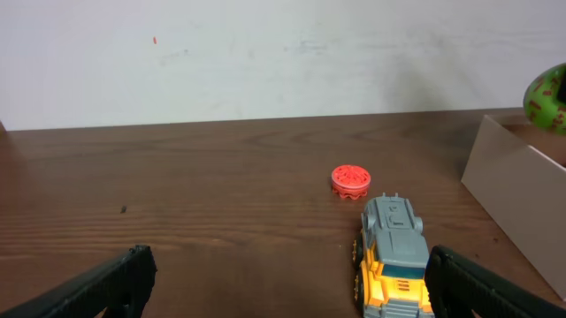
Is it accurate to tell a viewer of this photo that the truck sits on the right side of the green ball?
No

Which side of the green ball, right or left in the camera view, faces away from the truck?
Right

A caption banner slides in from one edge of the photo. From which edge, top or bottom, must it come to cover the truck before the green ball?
Bottom

